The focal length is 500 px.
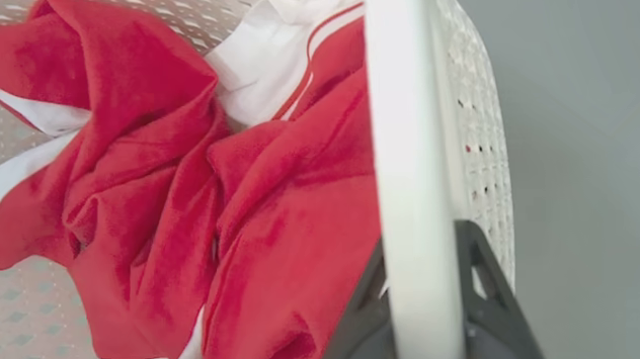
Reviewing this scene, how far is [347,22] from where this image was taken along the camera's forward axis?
198mm

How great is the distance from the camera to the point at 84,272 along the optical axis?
0.874 feet

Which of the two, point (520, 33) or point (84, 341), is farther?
point (84, 341)

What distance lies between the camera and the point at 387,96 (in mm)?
75

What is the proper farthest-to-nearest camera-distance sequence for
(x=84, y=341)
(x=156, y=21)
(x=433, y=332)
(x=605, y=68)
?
(x=84, y=341) > (x=156, y=21) > (x=605, y=68) > (x=433, y=332)

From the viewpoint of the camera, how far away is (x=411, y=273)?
0.073 meters

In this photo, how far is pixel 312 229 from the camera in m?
0.197

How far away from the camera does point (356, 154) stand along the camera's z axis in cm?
19.4

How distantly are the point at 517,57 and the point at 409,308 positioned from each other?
16.7 cm

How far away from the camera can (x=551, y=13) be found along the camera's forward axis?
0.196m

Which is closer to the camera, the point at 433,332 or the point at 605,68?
the point at 433,332

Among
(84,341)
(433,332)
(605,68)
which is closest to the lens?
(433,332)

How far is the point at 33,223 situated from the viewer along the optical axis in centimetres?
26.4

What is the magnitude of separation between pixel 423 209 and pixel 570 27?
162 mm

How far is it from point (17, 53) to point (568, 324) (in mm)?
264

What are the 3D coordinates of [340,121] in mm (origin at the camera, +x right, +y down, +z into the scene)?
(8, -22, 192)

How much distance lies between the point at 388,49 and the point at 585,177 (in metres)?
0.154

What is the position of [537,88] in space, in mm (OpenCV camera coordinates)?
(92, -39, 201)

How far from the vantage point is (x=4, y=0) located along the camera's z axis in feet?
0.764

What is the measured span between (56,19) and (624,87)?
0.237 metres

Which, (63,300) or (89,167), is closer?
(89,167)

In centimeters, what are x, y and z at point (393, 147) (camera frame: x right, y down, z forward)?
(1.1, -0.5, 7.4)
